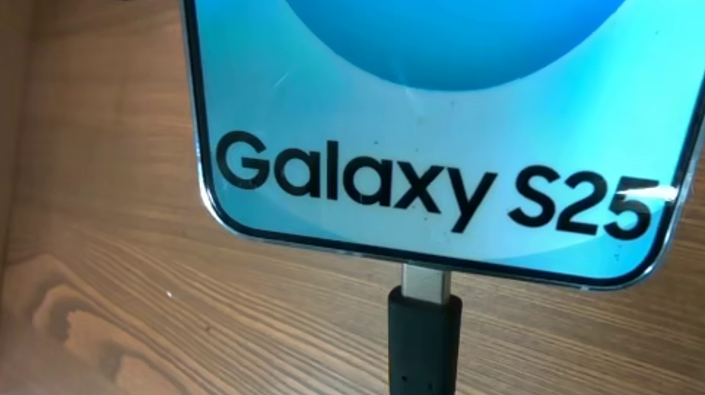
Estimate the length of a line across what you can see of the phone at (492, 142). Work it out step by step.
Physical span ≈ 7.0 cm
Endpoints: (199, 142), (701, 142)
Span in pixels = 701 - 199 = 502 px
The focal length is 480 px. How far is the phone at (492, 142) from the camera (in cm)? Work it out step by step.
Distance = focal length · physical span / span in pixels = 480 · 7.0 / 502 = 6.7 cm
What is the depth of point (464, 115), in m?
0.063
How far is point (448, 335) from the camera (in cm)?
8.3
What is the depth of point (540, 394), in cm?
26.6
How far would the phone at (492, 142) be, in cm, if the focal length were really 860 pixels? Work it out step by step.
Distance = focal length · physical span / span in pixels = 860 · 7.0 / 502 = 12.0 cm
